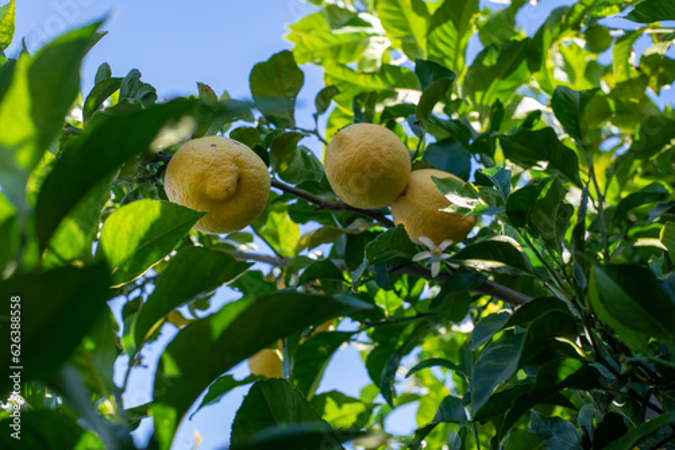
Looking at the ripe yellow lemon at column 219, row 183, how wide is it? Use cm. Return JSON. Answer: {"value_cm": 7}
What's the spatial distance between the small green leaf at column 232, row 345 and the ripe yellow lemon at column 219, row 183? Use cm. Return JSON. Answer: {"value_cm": 23}
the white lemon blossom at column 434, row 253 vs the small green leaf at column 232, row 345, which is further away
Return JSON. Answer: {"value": "white lemon blossom"}
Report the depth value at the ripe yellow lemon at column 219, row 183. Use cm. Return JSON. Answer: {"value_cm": 62}
